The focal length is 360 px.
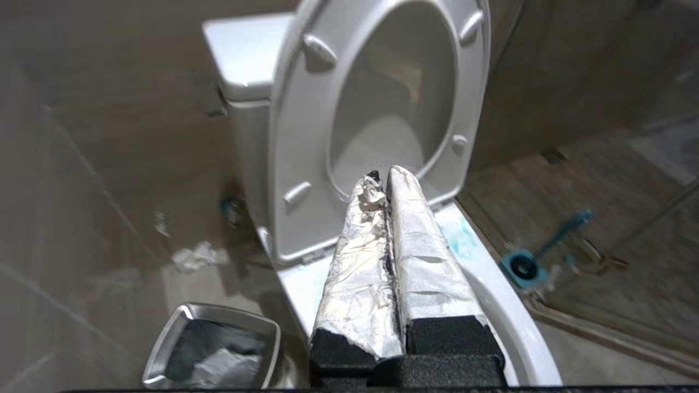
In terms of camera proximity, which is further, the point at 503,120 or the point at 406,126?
the point at 503,120

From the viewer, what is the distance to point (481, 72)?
586mm

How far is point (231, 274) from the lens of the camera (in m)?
1.193

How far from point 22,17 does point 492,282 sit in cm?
89.7

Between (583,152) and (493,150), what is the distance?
557 mm

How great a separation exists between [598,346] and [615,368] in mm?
66

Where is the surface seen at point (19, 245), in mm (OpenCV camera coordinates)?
(-405, 53, 438)

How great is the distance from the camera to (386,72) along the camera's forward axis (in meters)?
0.514

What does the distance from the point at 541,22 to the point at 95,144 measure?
43.04 inches

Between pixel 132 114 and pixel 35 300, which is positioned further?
pixel 132 114

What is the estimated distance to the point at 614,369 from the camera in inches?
40.28

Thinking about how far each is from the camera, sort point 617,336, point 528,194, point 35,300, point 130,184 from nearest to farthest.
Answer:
point 35,300 < point 130,184 < point 617,336 < point 528,194

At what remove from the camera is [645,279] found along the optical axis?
2.841 feet

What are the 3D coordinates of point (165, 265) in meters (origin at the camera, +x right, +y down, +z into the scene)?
(-0.579, 0.198, 1.121)

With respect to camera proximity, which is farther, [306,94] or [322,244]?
[322,244]

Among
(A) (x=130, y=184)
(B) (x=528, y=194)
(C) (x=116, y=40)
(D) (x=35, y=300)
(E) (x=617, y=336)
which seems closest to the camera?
(D) (x=35, y=300)

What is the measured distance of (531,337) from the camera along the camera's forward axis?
63.4 cm

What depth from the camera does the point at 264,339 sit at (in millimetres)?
747

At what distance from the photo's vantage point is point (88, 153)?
2.400ft

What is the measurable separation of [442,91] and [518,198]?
96.3cm

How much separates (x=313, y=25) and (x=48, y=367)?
517 millimetres

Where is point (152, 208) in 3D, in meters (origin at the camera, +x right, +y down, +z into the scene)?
(-0.513, 0.016, 0.929)

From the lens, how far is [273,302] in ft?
3.744
